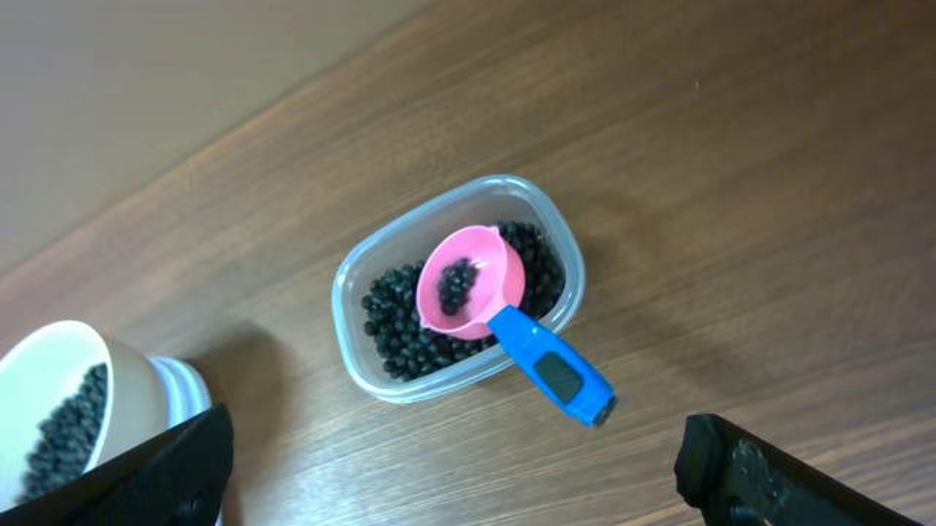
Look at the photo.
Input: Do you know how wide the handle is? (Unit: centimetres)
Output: Something like 2.6 cm.
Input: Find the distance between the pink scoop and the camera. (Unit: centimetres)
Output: That's 32.4 cm.
